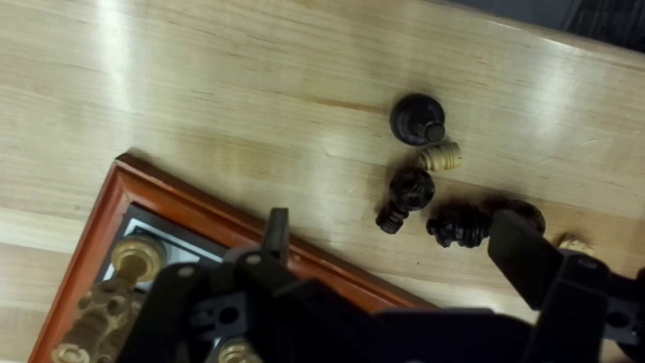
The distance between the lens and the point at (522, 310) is 287 mm.
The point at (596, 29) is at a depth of 1205 mm.
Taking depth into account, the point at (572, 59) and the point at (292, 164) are 177 mm apart.
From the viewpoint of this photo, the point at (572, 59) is 217 mm away.
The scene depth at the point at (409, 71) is 217 mm.
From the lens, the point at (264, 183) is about 240 mm away.
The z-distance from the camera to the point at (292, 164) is 236 mm.
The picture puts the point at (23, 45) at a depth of 203 mm.
